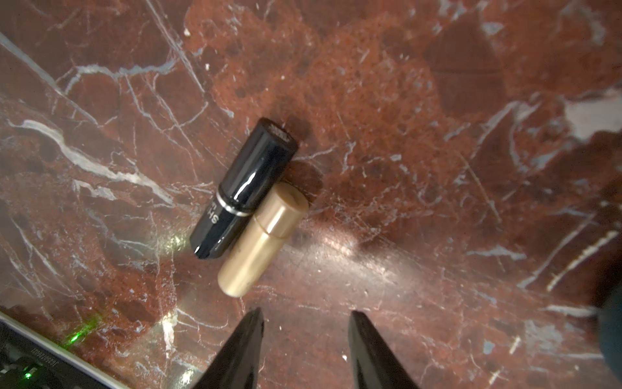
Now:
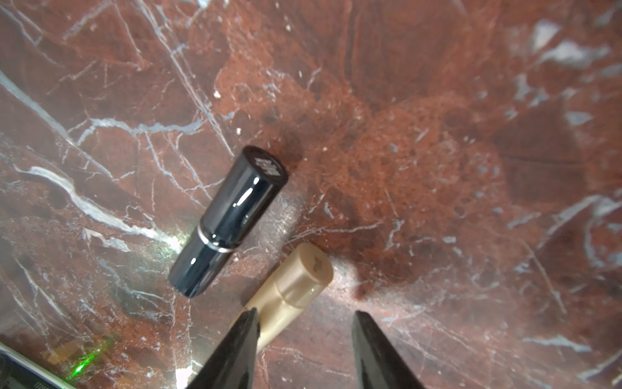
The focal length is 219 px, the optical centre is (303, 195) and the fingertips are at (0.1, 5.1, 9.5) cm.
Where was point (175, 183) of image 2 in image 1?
[154, 125]
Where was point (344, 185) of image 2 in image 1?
[302, 112]
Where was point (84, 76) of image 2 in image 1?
[69, 24]
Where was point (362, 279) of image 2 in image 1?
[323, 206]
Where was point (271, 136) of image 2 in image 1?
[236, 69]
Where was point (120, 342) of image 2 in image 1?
[111, 297]
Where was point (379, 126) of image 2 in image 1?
[327, 51]
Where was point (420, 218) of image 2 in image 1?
[368, 138]
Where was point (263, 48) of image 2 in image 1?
out of view
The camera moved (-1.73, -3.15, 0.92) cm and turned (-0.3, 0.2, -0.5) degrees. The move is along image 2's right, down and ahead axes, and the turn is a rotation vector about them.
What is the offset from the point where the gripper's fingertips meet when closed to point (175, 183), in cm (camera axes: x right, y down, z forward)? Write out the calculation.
In image 1: (154, 125)
Lens distortion: small
Corrected for the turn = (154, 125) rotated by (0.3, -0.2, 0.5) degrees = (153, 122)
Disparity in y = 122 - 183 = -61 px
Pixels from centre = 122 - 195 = -73 px
Depth = (focal length * move down - pixels from centre * move ahead) / disparity = (219 * (-3.15) - (-73) * 0.92) / (-61) = (-689.85 - (-67.16)) / (-61) = -622.69 / (-61) = 10.2 cm
Right of the camera = (x - centre x) * depth / focal length = (175 - 303) * 10.2 / 219 = -6.0 cm
Down from the camera = (y - centre y) * depth / focal length = (183 - 195) * 10.2 / 219 = -0.6 cm
Offset = (right, down, depth) - fingertips = (-6.0, -0.6, 10.2) - (0.1, 5.1, 9.5) = (-6.1, -5.7, 0.7) cm
If I closed now, would that point be between the fingertips? no
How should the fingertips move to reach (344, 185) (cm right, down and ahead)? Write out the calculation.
In image 1: (302, 112)
Lens distortion: small
Corrected for the turn = (302, 112) rotated by (0.3, -0.2, 0.5) degrees = (302, 111)
Disparity in y = 111 - 185 = -74 px
Pixels from centre = 111 - 195 = -84 px
Depth = (focal length * move down - pixels from centre * move ahead) / disparity = (219 * (-3.15) - (-84) * 0.92) / (-74) = (-689.85 - (-77.28)) / (-74) = -612.57 / (-74) = 8.3 cm
Right of the camera = (x - centre x) * depth / focal length = (344 - 303) * 8.3 / 219 = 1.6 cm
Down from the camera = (y - centre y) * depth / focal length = (185 - 195) * 8.3 / 219 = -0.4 cm
Offset = (right, down, depth) - fingertips = (1.6, -0.4, 8.3) - (0.1, 5.1, 9.5) = (1.5, -5.5, -1.2) cm
If I closed now, would that point be between the fingertips? no
